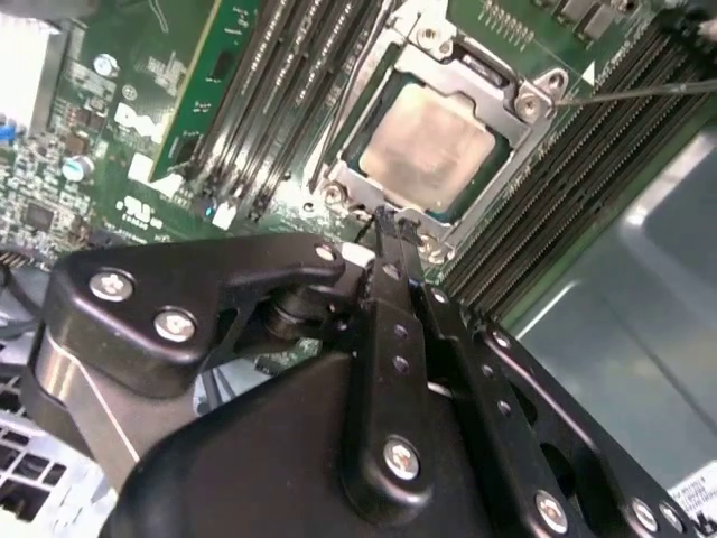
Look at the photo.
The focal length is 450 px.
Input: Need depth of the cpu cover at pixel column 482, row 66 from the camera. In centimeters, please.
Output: The camera is 16.1 cm from the cpu cover at pixel column 482, row 66.
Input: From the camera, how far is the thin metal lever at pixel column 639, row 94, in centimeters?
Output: 16.5 cm or so.
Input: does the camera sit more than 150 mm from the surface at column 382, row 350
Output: No
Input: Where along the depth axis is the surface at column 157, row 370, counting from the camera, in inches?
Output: Approximately 2.5 in.
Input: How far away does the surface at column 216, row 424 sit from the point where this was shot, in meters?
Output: It's 0.061 m away.
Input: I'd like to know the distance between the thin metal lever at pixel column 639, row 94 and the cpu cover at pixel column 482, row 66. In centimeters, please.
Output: I'd say 6.1 cm.
